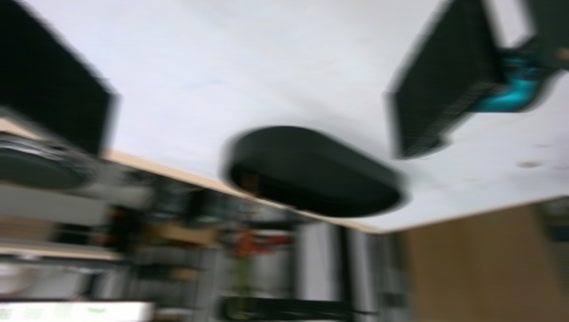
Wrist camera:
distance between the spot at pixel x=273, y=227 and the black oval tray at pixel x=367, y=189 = 104.1 in
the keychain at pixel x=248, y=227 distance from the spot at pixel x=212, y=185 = 8.4 in
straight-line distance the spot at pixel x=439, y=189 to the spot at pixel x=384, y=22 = 14.6 in
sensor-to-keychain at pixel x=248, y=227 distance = 13.5 in
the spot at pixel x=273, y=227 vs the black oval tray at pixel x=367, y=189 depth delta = 100.4 in
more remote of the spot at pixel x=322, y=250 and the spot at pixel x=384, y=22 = the spot at pixel x=322, y=250
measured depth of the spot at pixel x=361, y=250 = 84.6 in
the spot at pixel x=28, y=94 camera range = 2.6 in
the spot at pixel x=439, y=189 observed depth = 19.3 in
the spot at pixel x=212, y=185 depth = 20.9 in
